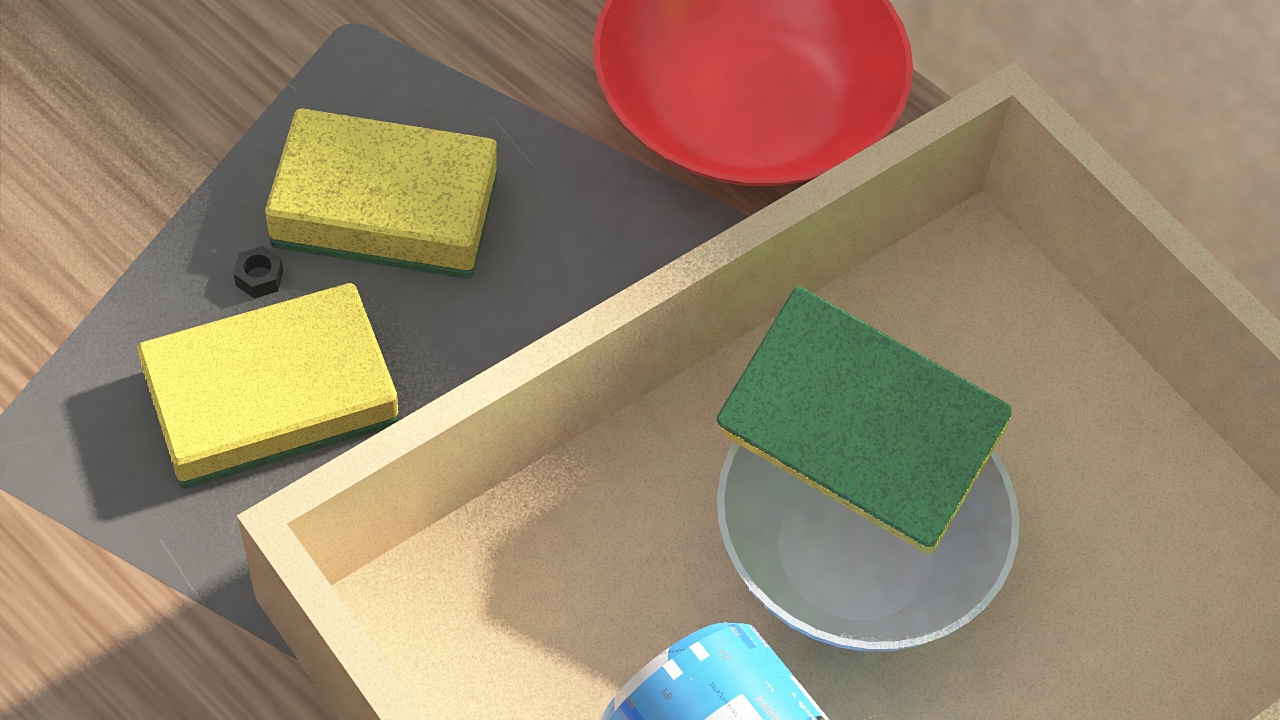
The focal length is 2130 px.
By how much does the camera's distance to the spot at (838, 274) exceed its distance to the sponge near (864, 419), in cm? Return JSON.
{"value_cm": 13.3}
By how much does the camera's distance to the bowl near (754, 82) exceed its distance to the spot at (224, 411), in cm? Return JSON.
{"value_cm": 13.4}
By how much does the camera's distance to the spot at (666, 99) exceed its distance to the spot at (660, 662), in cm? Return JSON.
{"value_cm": 23.1}
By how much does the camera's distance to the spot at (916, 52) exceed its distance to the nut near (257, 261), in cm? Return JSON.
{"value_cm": 55.3}
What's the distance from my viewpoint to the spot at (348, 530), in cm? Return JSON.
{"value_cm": 85.0}
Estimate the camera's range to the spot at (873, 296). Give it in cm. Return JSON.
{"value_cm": 96.9}
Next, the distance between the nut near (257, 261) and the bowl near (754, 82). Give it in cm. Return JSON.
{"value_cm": 25.4}
